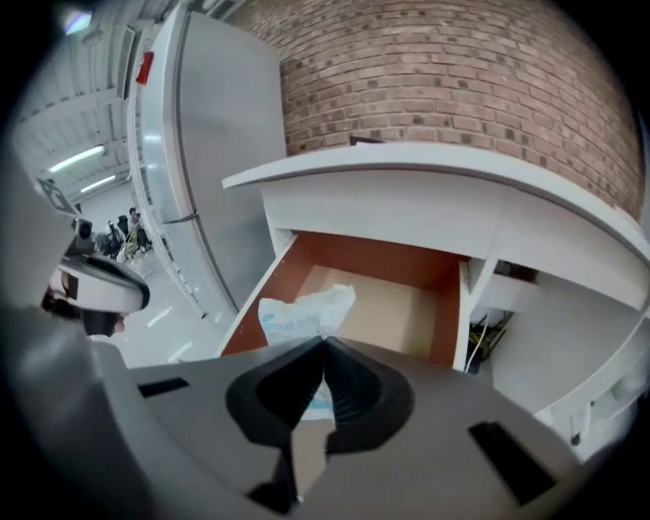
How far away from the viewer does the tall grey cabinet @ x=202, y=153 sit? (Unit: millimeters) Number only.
336
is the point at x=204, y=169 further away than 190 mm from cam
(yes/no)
yes
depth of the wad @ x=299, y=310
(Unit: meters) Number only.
0.125
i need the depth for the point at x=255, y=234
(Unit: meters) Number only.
0.605
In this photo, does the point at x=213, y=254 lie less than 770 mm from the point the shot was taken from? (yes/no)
yes
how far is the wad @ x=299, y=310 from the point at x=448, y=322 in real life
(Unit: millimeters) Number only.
196
